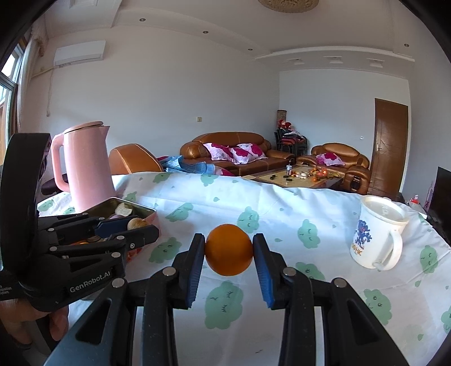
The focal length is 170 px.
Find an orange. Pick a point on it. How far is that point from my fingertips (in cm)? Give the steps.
Where the fingertips would meet: at (228, 241), depth ≈ 12.9 cm
Orange: at (228, 249), depth ≈ 11.0 cm
Ahead = object depth − fingertip depth = 11.0 − 12.9 = -1.9 cm
Right of the fingertips ≈ 0.0 cm
Down from the fingertips ≈ 0.0 cm
Distance = √(ahead² + right² + down²) = √((-1.9)² + 0.0² + 0.0²) = 1.9 cm
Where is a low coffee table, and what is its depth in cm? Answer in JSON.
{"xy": [302, 182], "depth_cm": 163.9}
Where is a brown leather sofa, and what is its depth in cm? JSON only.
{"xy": [225, 138], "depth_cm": 298.8}
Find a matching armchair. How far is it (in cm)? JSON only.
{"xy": [342, 157], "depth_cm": 290.9}
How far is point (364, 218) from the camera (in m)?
0.199
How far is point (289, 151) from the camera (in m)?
3.753
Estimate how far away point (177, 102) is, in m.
2.455
